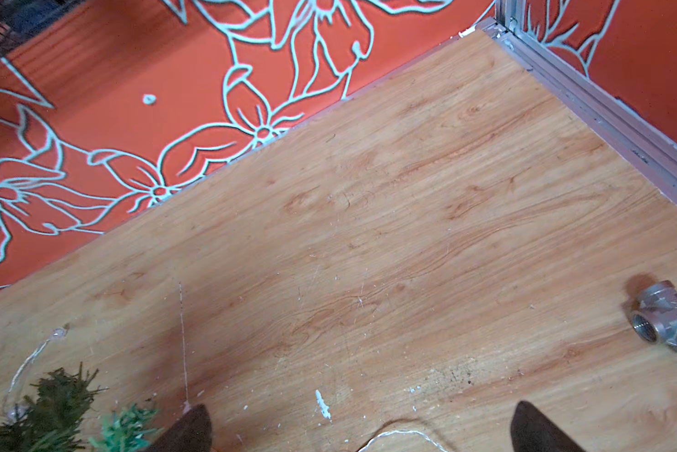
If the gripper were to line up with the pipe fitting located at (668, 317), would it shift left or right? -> right
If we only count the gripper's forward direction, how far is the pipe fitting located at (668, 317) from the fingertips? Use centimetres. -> 12.0
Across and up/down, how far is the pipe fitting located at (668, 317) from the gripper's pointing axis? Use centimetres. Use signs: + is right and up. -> 22.5, -5.9
